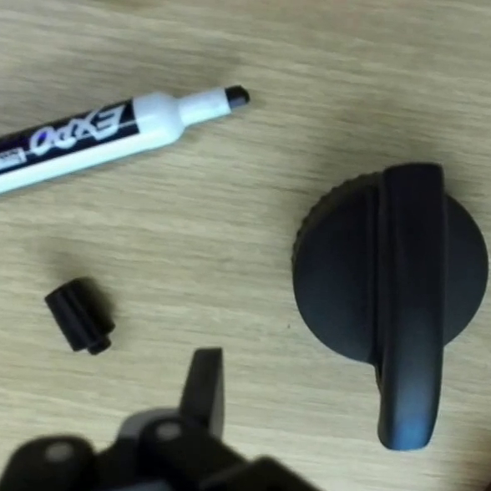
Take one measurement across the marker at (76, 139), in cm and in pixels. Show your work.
True size ~ 1.6 cm
Edge pixels: (70, 117), (85, 167)
Size in the image = sqrt((85 - 70)**2 + (167 - 117)**2) = 52 px
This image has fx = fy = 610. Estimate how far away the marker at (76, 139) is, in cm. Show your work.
Distance from the camera = focal length * true size / size in the image = 610 * 1.6 / 52 = 18.8 cm
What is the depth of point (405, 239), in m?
0.17
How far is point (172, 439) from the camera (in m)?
0.11
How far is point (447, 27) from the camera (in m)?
0.20
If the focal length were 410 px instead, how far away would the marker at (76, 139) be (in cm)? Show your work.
Distance from the camera = focal length * true size / size in the image = 410 * 1.6 / 52 = 12.6 cm
